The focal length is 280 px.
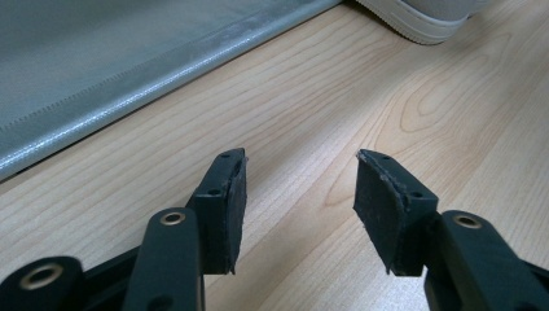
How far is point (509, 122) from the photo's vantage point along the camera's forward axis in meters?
0.193

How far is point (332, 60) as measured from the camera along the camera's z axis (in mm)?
205

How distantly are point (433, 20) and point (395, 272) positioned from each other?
20.0cm

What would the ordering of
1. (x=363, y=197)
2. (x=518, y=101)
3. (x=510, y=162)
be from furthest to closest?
1. (x=518, y=101)
2. (x=510, y=162)
3. (x=363, y=197)

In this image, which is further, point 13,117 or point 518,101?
point 518,101

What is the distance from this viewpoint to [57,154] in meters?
0.142

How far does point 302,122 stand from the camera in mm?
172

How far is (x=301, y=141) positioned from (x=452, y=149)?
0.317ft

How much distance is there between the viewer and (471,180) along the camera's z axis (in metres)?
0.165

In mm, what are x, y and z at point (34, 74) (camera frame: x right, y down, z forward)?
(-141, -48, 164)

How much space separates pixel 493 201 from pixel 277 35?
0.580 feet

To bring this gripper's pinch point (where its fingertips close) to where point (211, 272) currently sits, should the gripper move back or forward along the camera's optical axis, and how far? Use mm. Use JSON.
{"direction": "back", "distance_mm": 36}

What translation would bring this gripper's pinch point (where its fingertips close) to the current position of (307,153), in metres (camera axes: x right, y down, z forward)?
(0.009, -0.009, 0.048)

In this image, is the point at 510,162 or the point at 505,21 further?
the point at 505,21

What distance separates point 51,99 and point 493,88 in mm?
296

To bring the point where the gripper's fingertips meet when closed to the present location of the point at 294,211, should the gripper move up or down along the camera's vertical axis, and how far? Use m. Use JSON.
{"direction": "down", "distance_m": 0.021}

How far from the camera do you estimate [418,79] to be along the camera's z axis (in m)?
0.205

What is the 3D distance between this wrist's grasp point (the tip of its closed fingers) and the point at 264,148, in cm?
5.0

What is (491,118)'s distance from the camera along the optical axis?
0.634 feet

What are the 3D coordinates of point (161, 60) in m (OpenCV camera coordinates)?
(-0.073, -0.061, 0.180)

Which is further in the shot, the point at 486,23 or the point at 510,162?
the point at 486,23

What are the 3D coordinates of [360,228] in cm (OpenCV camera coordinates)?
(4.3, 3.7, 14.2)

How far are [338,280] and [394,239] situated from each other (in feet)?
0.209

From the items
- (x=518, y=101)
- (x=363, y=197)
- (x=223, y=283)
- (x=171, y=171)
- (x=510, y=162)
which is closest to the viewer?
(x=363, y=197)

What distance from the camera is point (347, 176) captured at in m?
0.156

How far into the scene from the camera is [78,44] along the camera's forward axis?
7.08 inches

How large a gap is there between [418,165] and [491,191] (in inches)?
1.72
